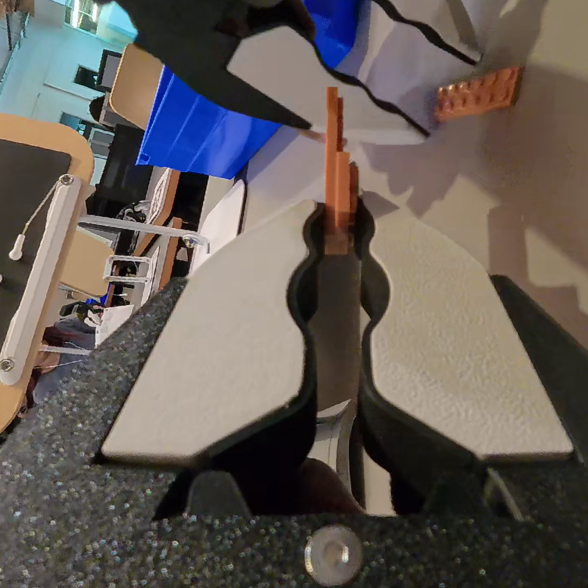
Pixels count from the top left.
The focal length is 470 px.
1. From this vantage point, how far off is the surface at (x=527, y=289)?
I'd say 148 millimeters.
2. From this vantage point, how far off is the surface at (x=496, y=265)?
I'd say 161 millimeters.
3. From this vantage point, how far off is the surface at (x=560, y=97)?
I'd say 146 millimeters.
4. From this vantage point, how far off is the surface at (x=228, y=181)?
I'd say 568 millimeters.
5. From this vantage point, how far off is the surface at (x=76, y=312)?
I'd say 2261 millimeters.
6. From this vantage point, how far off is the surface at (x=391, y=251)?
I'd say 100 millimeters.
